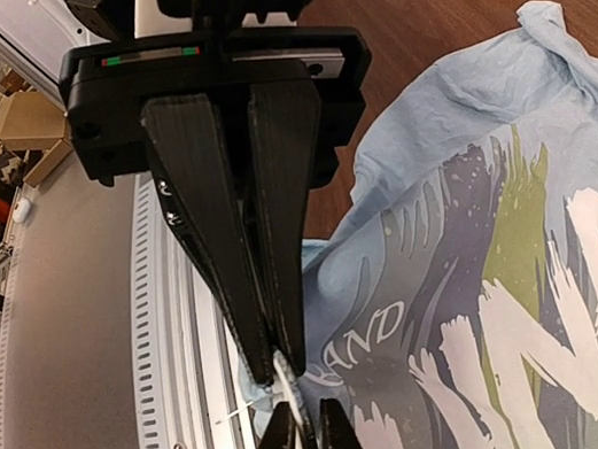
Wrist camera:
<question>Is pixel <16, 179> or pixel <424, 402> the nearer one?</question>
<answer>pixel <424, 402></answer>
<question>What is the true 3D distance from pixel <560, 131> to pixel <115, 217>? No need to be exact. Say it as you would aloud.</question>
<answer>four hundred ninety-five millimetres</answer>
<question>So is pixel <430, 273> further from the camera than 400 millimetres, would you say?</question>
<answer>no</answer>
<question>What's the range from the camera to pixel <359, 151>? No need to be exact. Say it as you would aloud.</question>
<answer>three hundred sixteen millimetres</answer>
<question>i need the depth for pixel <560, 131>
No need to be exact. Say it as you would aloud.</question>
<answer>two hundred forty-eight millimetres</answer>
<question>Where along the depth axis is pixel <115, 217>, counting from the camera? No need to be exact. Say it as you would aloud.</question>
<answer>four hundred sixty-seven millimetres</answer>
